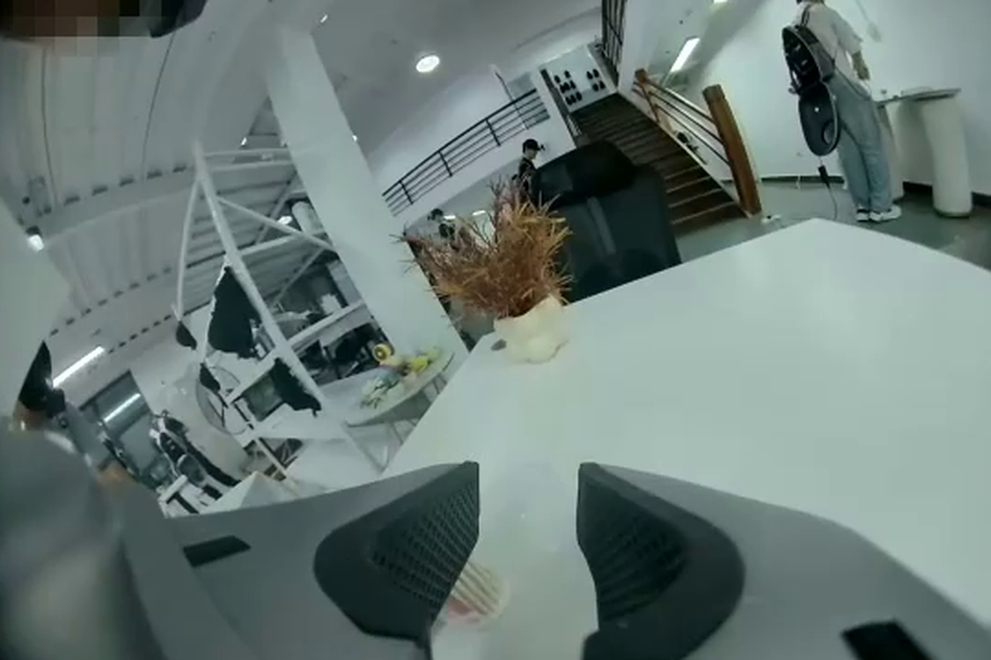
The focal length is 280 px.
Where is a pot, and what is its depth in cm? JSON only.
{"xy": [533, 330], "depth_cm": 40.3}
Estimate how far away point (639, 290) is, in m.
0.503
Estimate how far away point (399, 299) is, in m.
1.224
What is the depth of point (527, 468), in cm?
25.3
